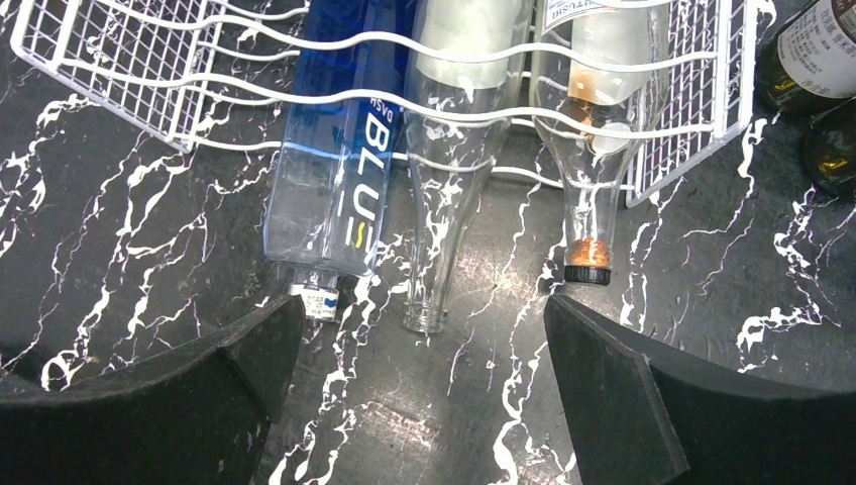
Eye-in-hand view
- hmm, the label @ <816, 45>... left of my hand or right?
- Right
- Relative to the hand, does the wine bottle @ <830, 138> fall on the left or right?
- Right
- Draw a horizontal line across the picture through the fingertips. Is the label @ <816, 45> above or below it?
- Above
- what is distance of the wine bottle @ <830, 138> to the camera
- 31.9 cm
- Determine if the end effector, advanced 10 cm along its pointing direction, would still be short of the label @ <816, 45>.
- Yes
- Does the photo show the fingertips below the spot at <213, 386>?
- No
